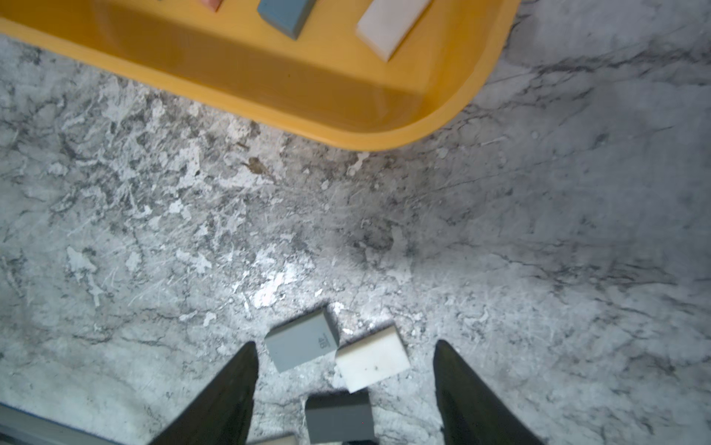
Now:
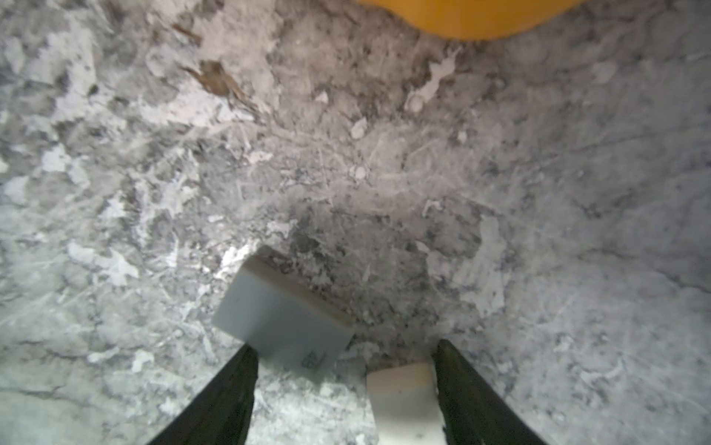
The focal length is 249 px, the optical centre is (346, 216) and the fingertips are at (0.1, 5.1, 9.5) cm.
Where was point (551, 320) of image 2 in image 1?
[440, 285]
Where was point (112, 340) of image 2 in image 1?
[194, 306]
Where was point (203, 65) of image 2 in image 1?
[250, 159]
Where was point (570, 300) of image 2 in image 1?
[448, 273]
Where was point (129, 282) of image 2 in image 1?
[206, 270]
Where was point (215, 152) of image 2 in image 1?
[254, 199]
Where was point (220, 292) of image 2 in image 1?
[254, 274]
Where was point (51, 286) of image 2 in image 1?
[165, 275]
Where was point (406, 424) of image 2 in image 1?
[366, 360]
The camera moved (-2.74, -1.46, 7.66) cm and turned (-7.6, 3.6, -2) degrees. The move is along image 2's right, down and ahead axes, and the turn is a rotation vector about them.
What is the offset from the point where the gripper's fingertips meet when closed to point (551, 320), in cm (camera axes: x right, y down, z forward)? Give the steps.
Match in image 1: (440, 285)
Lens distortion: small
Without the rotation = (440, 285) rotated by (7.6, -3.6, 2) degrees = (418, 252)
Shift in x = 418 - 551 = -133 px
Pixels from centre = 418 - 346 = 72 px
Depth = (focal length · move right - pixels from centre · move ahead) / shift = (249 · (-2.74) - 72 · 7.66) / (-133) = (-682.26 - 551.52) / (-133) = -1233.78 / (-133) = 9.3 cm
Right of the camera ≈ 7.6 cm
Down from the camera ≈ 3.6 cm
From the fingertips = (right, down, depth) - fingertips = (7.6, 3.6, 9.3) - (0.1, 5.1, 9.5) = (7.5, -1.5, -0.2) cm
Between the fingers? no
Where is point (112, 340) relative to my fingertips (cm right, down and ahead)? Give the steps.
Match in image 1: (194, 306)
Lens distortion: small
Without the rotation = (194, 306) rotated by (7.6, -3.6, 2) degrees = (175, 267)
Shift in y = 267 - 340 = -73 px
Pixels from centre = 267 - 216 = 51 px
Depth = (focal length · move down - pixels from centre · move ahead) / shift = (249 · (-1.46) - 51 · 7.66) / (-73) = (-363.54 - 390.66) / (-73) = -754.2 / (-73) = 10.3 cm
Right of the camera ≈ -9.7 cm
Down from the camera ≈ 4.8 cm
From the fingertips = (right, down, depth) - fingertips = (-9.7, 4.8, 10.3) - (0.1, 5.1, 9.5) = (-9.8, -0.3, 0.8) cm
Between the fingers? no
